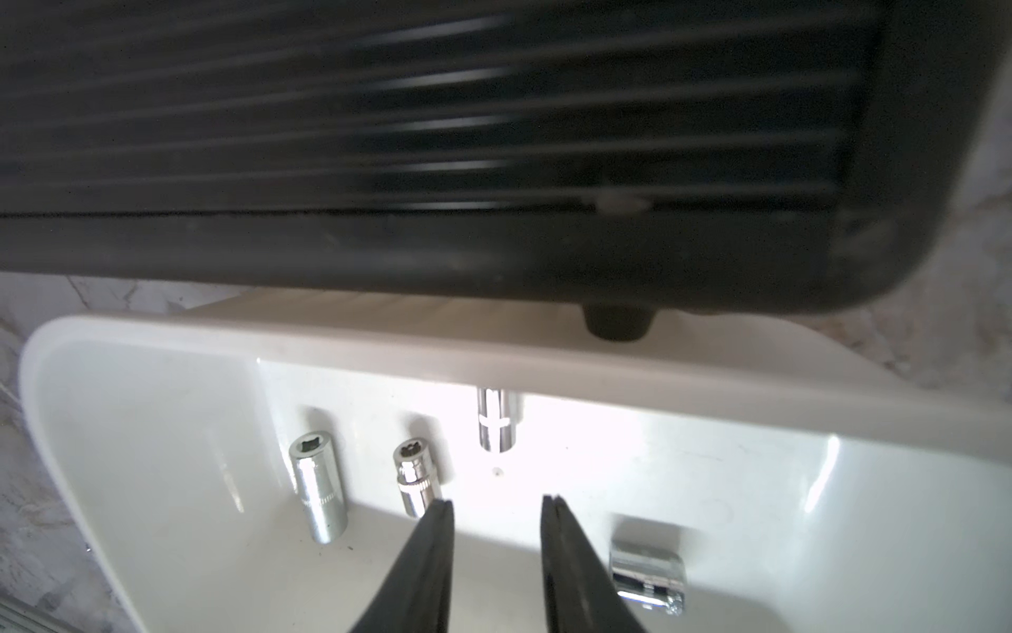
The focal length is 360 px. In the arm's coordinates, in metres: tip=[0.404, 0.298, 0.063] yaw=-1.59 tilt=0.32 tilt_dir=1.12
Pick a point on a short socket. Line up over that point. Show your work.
Short socket: pixel (412, 456)
Spot straight below the gripper: (532, 426)
Error right in the image ≈ -0.045 m
Error up in the image ≈ -0.015 m
Image right, in the arm's axes = (cos(yaw), sin(yaw)) = (cos(-1.59), sin(-1.59)) = (-0.019, -1.000)
Image up, in the arm's axes = (-sin(yaw), cos(yaw)) = (1.000, -0.019)
Move = error right × image right + error up × image up = -0.045 × (-0.019, -1.000) + (-0.015) × (1.000, -0.019) = (-0.014, 0.045) m
Target = tip + move = (0.404, 0.298) + (-0.014, 0.045) = (0.390, 0.343) m
Distance to move = √((-0.014)² + 0.045²) = 0.047 m
Lined up before the move (within 0.02 m)? 0.047 ≥ 0.02, so no
